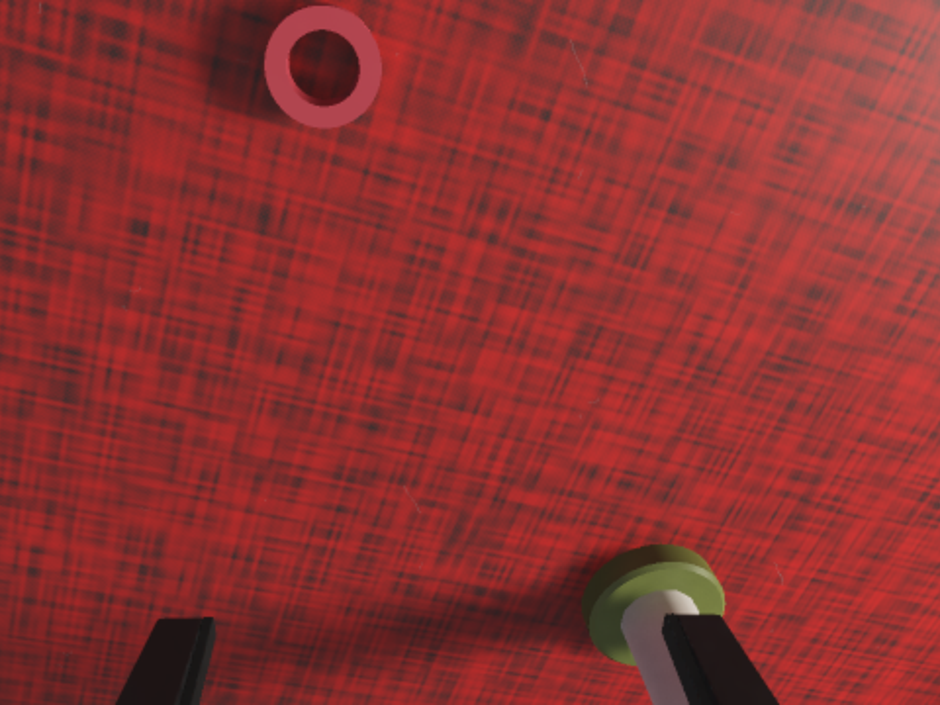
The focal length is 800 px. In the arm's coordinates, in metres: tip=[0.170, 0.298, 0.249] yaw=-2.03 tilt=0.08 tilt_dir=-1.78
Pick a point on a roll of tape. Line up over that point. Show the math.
Roll of tape: at (310, 104)
Going straight down, the gripper lands at: (360, 163)
Gap right in the image ≈ -0.022 m
Gap up in the image ≈ 0.031 m
Image right, in the arm's axes = (cos(yaw), sin(yaw)) = (cos(-2.03), sin(-2.03)) = (-0.443, -0.896)
Image up, in the arm's axes = (-sin(yaw), cos(yaw)) = (0.896, -0.443)
Move = gap right * image right + gap up * image up = -0.022 * (-0.443, -0.896) + 0.031 * (0.896, -0.443) = (0.038, 0.006) m
New position = tip + move = (0.170, 0.298) + (0.038, 0.006) = (0.208, 0.304) m
Length of the move = sqrt(0.038^2 + 0.006^2) = 0.038 m
Lined up before moving (within 0.02 m)? 0.038 >= 0.02, so no
